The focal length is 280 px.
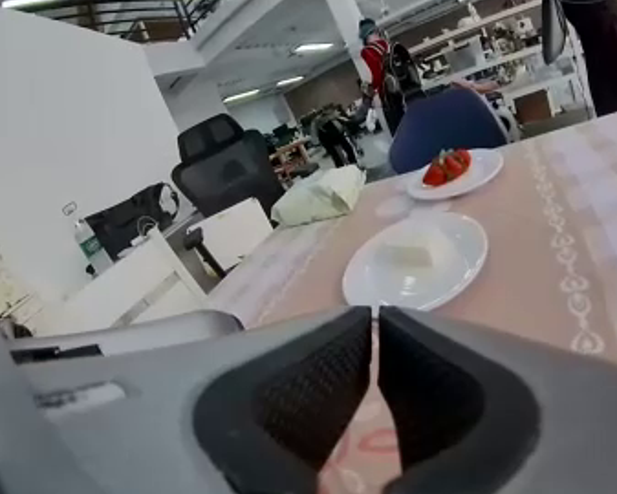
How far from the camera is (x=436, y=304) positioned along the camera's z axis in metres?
0.21

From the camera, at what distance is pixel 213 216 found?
1300 millimetres

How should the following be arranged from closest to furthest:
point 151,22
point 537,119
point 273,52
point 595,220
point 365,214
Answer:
point 595,220 < point 365,214 < point 537,119 < point 151,22 < point 273,52

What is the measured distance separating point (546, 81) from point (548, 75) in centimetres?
7.3

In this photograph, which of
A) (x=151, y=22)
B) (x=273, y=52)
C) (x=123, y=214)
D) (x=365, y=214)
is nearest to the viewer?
(x=365, y=214)

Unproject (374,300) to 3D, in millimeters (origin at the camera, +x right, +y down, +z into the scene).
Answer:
(59, 52, 259)

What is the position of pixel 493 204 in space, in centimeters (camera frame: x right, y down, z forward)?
(20.7, -3.9, 26.6)

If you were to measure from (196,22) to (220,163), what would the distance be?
3.35m

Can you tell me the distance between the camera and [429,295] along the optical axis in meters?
0.23

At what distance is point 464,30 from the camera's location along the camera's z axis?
5.697 ft

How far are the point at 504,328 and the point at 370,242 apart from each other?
0.19 metres

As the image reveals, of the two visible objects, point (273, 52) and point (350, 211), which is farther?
point (273, 52)

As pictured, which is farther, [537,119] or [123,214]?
[537,119]

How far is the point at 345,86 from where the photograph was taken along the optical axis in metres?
4.25

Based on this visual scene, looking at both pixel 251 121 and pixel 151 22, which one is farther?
pixel 251 121

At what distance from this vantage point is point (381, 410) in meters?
0.17

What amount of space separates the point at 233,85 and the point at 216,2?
59.04 inches

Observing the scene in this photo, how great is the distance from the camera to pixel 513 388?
5.2 cm

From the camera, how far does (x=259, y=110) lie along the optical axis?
14.833 feet

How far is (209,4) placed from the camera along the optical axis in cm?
283.3

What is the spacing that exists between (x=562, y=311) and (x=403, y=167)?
772 millimetres

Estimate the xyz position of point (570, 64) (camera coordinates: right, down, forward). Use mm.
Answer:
(2437, -1588, 1456)

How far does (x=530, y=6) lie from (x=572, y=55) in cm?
64.1
